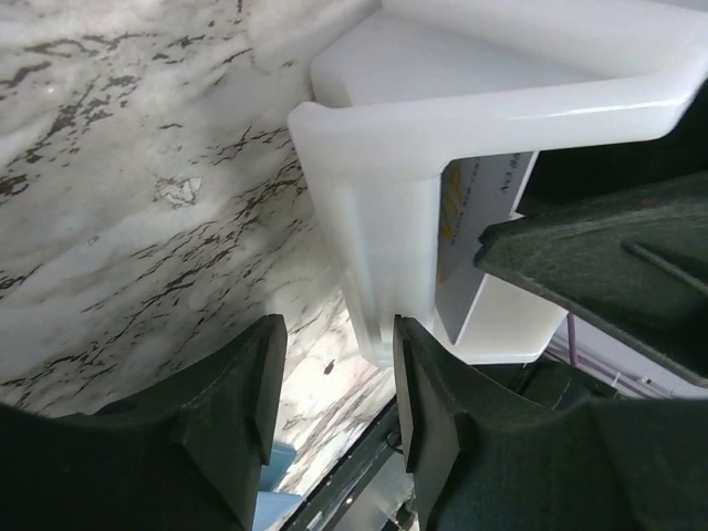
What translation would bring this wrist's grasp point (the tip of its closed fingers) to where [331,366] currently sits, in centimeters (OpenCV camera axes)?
(-0.7, 3.0, 7.3)

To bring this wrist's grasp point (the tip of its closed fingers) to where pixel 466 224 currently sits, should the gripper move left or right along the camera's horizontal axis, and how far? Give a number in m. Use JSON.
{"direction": "right", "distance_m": 0.041}

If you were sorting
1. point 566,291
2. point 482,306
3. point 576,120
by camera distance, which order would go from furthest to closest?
point 482,306
point 566,291
point 576,120

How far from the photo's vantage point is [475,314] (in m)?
0.176

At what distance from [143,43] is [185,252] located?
0.048 metres

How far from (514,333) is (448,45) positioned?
12.0 centimetres

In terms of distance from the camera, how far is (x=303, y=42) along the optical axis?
0.343 ft

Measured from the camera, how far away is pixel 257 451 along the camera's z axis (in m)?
0.113

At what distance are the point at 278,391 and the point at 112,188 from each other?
8.3 cm

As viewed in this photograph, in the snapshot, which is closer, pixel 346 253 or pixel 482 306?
pixel 346 253

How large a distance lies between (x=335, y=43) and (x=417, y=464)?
10.8 cm

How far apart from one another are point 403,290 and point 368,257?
21mm

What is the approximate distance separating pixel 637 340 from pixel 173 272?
127 mm

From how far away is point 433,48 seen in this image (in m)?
0.099

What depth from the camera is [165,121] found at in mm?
87

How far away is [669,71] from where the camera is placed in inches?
2.83

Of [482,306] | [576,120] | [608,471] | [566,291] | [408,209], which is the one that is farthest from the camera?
[482,306]

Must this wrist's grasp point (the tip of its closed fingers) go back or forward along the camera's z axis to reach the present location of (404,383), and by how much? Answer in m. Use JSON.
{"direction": "back", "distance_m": 0.023}

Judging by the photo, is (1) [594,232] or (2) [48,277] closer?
(2) [48,277]

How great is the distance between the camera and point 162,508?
0.064 metres

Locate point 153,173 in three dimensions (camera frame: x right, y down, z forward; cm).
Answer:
(-4.3, -2.1, 9.1)

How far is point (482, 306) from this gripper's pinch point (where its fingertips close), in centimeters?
6.5

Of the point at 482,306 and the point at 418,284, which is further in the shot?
the point at 482,306

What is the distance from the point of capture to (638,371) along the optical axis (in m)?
0.703

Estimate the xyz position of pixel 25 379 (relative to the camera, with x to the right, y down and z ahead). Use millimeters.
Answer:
(-71, 23, 92)

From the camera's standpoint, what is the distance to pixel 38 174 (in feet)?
0.243

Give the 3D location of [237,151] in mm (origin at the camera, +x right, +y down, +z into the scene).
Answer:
(-29, -29, 105)
